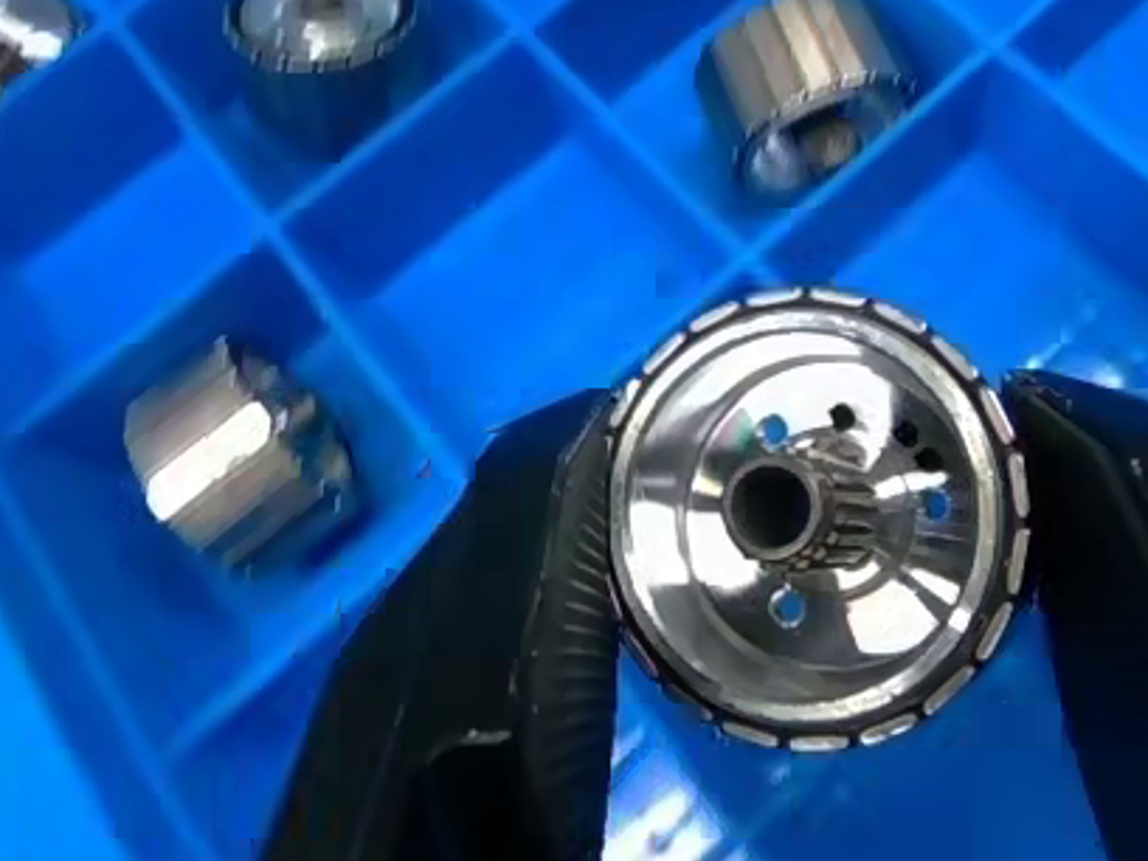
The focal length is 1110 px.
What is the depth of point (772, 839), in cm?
15.1
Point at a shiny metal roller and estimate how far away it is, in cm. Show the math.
Location: (803, 83)
Endpoints: (722, 137), (882, 33)
Span in the image = sqrt((882 - 722)^2 + (137 - 33)^2) = 191 px
Physical span ≈ 3.1 cm
Depth = focal length * physical span / span in the image = 1110 * 3.1 / 191 = 18.0 cm
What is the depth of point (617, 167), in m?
0.19
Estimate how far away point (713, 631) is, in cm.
9.6
